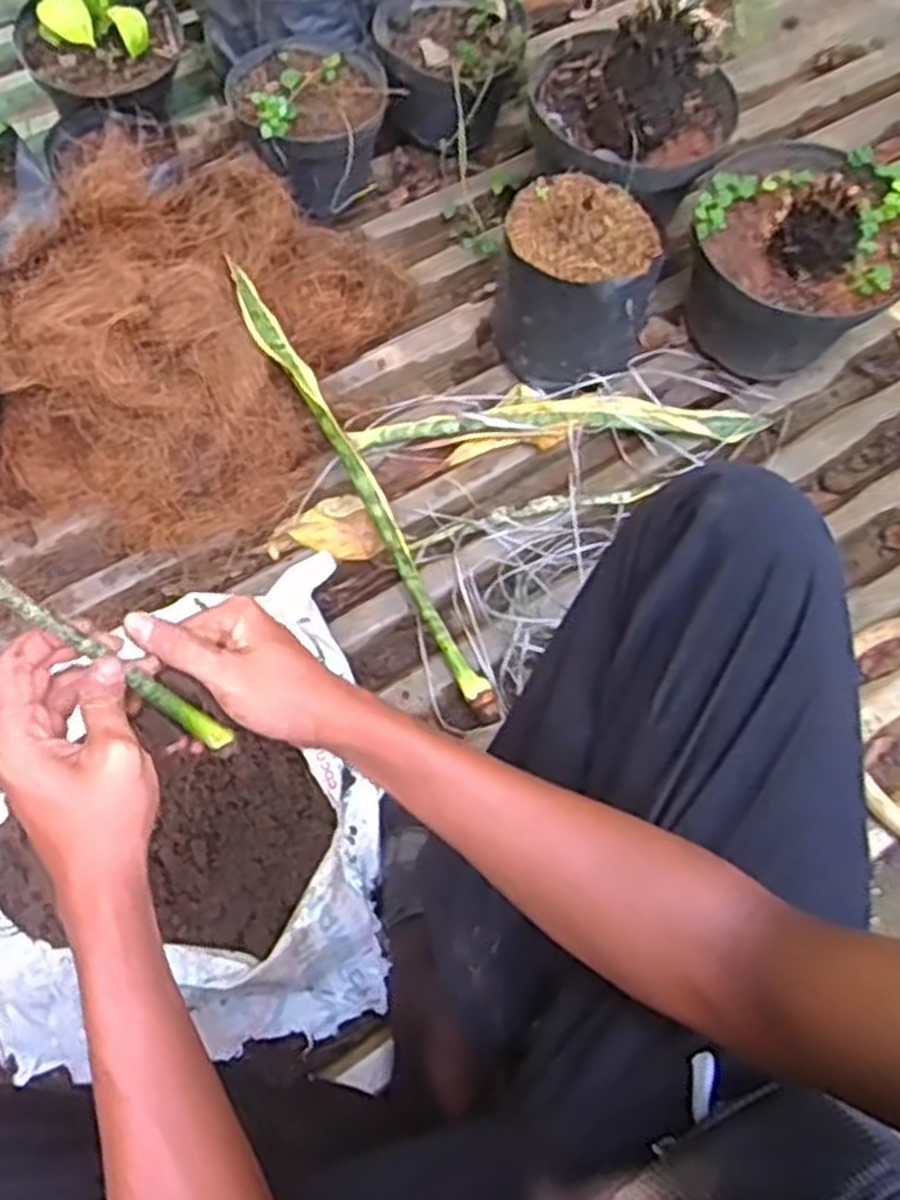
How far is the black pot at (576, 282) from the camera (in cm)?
94.6
